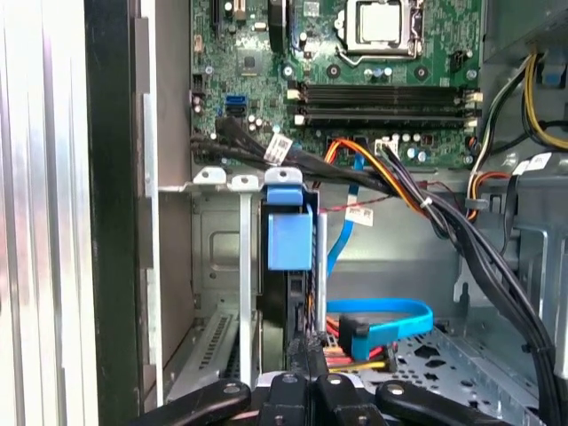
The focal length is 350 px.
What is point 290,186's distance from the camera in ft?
0.542

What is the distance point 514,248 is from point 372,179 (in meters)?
0.165

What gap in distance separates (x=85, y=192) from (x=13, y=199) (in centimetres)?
6.7

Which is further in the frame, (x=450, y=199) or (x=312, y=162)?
(x=450, y=199)

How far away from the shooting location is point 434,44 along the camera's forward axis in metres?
0.295

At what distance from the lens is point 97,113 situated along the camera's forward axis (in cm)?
14.4

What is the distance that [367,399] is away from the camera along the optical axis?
10.6cm

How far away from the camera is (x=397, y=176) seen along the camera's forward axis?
10.10 inches

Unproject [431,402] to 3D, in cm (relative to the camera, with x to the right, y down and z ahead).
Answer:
(4.4, 5.4, 10.2)

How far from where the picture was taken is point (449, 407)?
0.099 m

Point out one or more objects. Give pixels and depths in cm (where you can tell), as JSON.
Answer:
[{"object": "blue data cable", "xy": [400, 330]}, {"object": "motherboard", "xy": [356, 79], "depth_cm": 29.6}]

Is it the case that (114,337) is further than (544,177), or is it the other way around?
(544,177)

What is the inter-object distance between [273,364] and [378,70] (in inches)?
9.49

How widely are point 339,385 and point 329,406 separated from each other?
1.2cm

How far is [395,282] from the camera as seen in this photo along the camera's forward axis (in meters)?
0.329

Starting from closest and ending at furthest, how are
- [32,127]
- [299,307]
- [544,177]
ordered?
1. [299,307]
2. [544,177]
3. [32,127]

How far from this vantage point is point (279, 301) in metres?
0.173

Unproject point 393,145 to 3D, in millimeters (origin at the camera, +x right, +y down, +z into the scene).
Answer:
(87, -57, 276)
